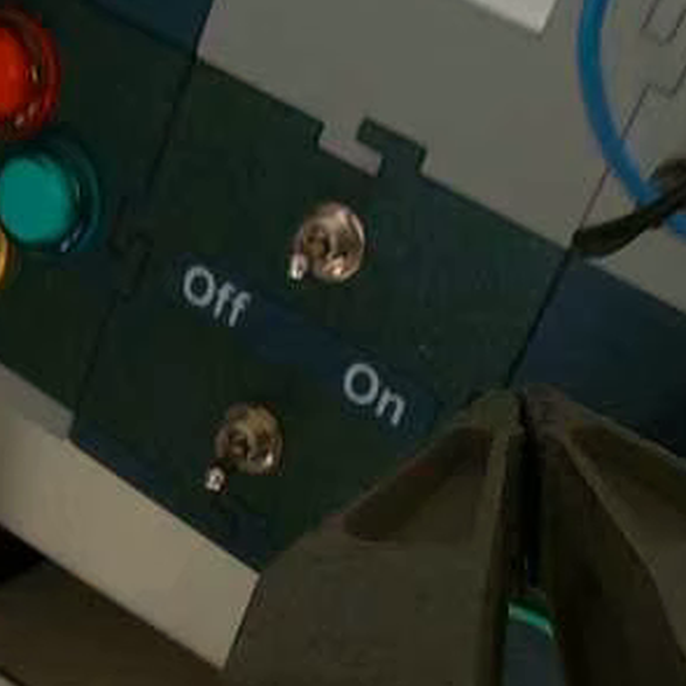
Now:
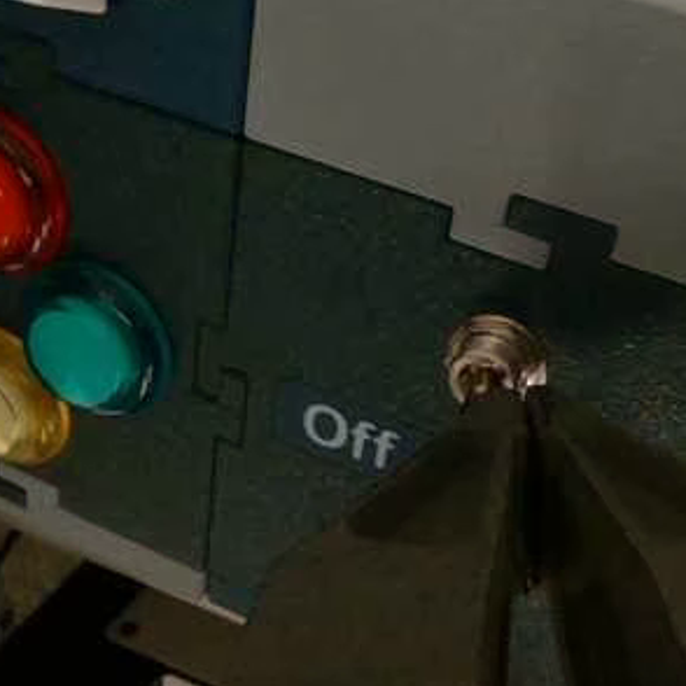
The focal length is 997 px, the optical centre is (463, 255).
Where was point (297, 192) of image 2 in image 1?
[222, 100]
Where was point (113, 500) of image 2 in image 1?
[18, 341]
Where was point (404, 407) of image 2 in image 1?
[260, 275]
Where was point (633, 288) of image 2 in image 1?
[429, 196]
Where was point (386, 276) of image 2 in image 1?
[269, 169]
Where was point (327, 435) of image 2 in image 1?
[199, 293]
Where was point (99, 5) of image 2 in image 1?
out of view
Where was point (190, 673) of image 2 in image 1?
[13, 669]
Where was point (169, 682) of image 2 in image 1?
out of view
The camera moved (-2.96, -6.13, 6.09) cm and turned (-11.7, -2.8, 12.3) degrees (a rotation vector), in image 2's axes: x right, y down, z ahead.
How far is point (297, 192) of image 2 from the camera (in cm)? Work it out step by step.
In image 1: (222, 100)
Lens distortion: small
Corrected for the turn = (222, 100) rotated by (11.7, 2.8, -12.3) degrees = (212, -60)
Parallax in y = -60 - 192 = -252 px
Pixels from centre = -60 - 255 = -315 px
Depth = (focal length × move down - pixels from centre × move ahead) / parallax = (997 × (-6.13) - (-315) × 6.09) / (-252) = (-6111.61 - (-1918.35)) / (-252) = -4193.26 / (-252) = 16.6 cm
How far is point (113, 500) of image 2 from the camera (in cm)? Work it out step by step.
In image 1: (18, 341)
Lens distortion: small
Corrected for the turn = (18, 341) rotated by (11.7, 2.8, -12.3) degrees = (84, 224)
Parallax in y = 224 - 500 = -276 px
Pixels from centre = 224 - 255 = -31 px
Depth = (focal length × move down - pixels from centre × move ahead) / parallax = (997 × (-6.13) - (-31) × 6.09) / (-276) = (-6111.61 - (-188.79)) / (-276) = -5922.82 / (-276) = 21.5 cm
